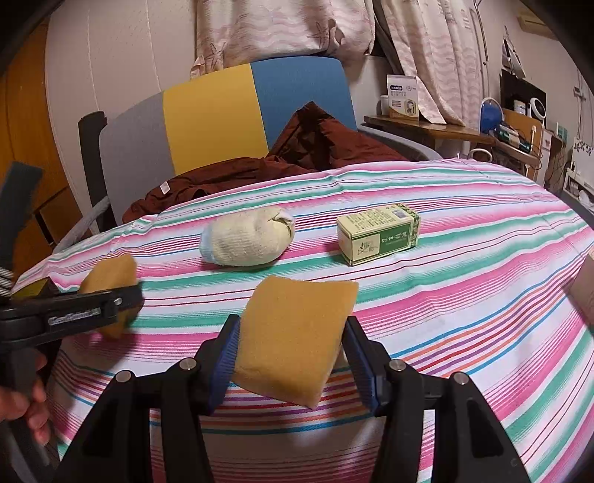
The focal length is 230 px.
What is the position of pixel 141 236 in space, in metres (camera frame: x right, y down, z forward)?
(-0.224, -0.012, 0.275)

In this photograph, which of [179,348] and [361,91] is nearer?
[179,348]

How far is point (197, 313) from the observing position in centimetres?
15.4

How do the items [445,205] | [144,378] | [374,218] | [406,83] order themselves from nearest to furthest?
[144,378] → [374,218] → [445,205] → [406,83]

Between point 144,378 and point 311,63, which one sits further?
point 311,63

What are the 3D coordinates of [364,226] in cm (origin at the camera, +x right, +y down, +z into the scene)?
(5.2, -1.2, 17.2)

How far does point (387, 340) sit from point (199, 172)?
2.707 feet

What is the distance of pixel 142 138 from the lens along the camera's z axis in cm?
70.3

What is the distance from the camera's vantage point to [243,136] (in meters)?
0.774

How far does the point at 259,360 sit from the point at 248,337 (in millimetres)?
14

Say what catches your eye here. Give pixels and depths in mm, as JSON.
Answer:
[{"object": "rolled cream towel", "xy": [247, 240], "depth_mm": 171}]

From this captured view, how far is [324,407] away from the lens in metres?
0.091

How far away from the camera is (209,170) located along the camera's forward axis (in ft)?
2.504

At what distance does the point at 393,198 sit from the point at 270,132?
26.19 inches

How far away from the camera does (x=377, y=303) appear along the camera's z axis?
145 millimetres

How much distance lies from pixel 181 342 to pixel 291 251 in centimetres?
12.1

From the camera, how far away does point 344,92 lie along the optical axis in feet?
2.530

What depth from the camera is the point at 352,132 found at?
623 mm
